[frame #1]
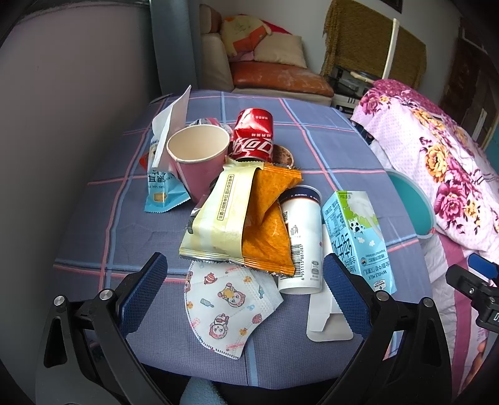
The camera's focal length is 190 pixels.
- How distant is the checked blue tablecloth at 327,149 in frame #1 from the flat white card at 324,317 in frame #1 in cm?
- 31.0 cm.
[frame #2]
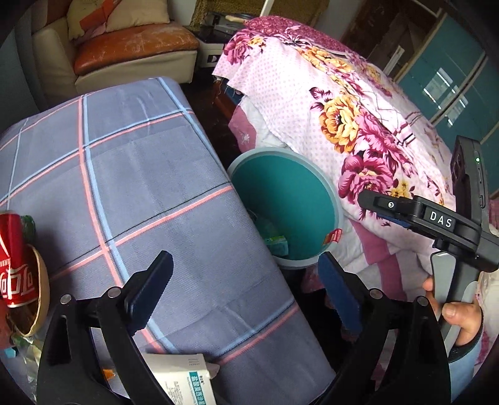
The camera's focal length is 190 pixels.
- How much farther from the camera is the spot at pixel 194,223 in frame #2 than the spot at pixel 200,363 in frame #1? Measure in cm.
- 6.9 cm.
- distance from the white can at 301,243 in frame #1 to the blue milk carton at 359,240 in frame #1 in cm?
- 5.9 cm.
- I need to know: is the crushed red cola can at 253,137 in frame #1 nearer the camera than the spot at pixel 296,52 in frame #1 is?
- Yes.
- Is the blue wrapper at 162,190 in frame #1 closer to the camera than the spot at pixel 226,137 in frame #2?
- Yes.
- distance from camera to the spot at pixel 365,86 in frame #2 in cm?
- 37.6 cm.
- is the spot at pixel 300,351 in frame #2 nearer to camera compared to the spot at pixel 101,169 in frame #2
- Yes.
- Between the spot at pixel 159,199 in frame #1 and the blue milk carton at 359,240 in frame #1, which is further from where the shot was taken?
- The spot at pixel 159,199 in frame #1.
